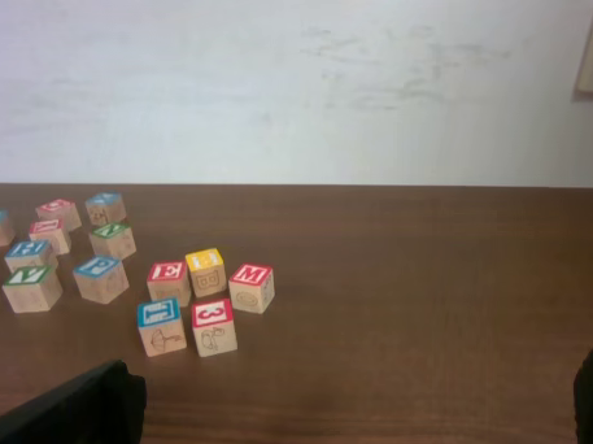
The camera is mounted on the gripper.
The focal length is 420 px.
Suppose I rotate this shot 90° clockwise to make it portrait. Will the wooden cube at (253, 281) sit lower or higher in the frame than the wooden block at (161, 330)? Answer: lower
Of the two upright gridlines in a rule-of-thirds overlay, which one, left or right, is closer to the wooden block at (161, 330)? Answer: left
